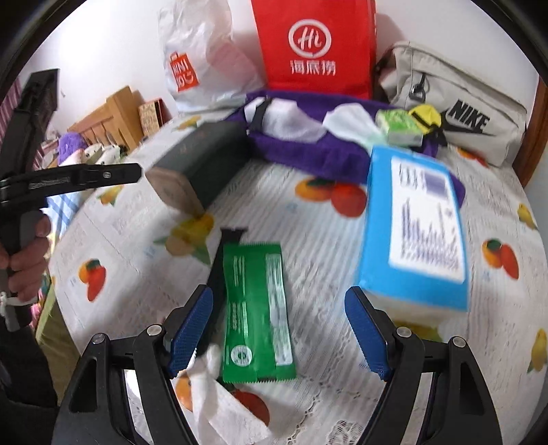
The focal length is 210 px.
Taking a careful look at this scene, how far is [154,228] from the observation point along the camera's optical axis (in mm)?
238

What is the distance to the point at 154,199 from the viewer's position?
27.3cm

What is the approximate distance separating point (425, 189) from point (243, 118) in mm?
305

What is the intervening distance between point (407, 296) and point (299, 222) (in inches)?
5.27

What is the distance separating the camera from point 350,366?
0.428 ft

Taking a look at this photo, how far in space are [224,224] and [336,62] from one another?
360 millimetres

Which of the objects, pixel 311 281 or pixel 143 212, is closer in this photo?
pixel 311 281

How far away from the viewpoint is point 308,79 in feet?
1.13

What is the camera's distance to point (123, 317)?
0.17 metres

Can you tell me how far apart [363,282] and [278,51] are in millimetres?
452

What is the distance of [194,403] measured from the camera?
0.347 feet

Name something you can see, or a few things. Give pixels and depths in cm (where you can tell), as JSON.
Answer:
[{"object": "yellow pouch", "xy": [426, 115], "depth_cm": 23.5}, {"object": "white Miniso bag", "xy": [202, 62], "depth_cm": 30.4}, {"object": "purple towel", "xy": [308, 154], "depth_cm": 23.6}, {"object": "blue tissue box", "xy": [414, 226], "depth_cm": 12.8}, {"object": "dark green box", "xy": [199, 157], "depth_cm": 20.7}, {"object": "grey Nike bag", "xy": [459, 103]}]

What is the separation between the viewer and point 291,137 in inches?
11.09

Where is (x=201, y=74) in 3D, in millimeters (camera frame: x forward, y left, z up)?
(331, 164, 337)

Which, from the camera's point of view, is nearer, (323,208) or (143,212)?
(323,208)

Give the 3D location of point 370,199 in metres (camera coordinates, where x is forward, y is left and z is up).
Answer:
(0.155, -0.073, 0.026)

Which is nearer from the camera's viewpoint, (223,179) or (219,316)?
(219,316)

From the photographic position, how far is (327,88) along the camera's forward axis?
343mm
